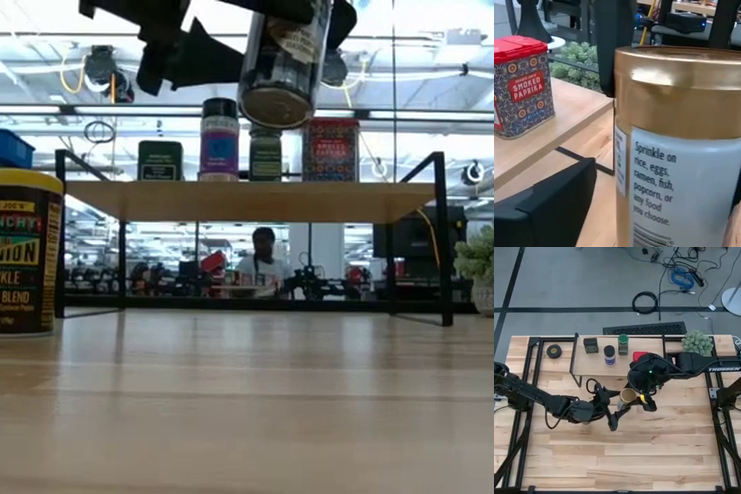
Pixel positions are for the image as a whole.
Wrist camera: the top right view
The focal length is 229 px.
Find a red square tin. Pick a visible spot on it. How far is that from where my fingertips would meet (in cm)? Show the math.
Where the fingertips would meet: pixel (669, 169), depth ≈ 11.0 cm
Red square tin: pixel (505, 84), depth ≈ 19.4 cm
Ahead = object depth - fingertip depth = 19.4 - 11.0 = 8.4 cm
Right of the fingertips ≈ -13.2 cm
Down from the fingertips ≈ -5.7 cm
Straight-line distance = sqrt(ahead^2 + right^2 + down^2) = sqrt(8.4^2 + (-13.2)^2 + (-5.7)^2) = 16.7 cm
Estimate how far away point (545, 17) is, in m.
2.947
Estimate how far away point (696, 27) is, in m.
0.839
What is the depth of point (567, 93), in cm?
31.2
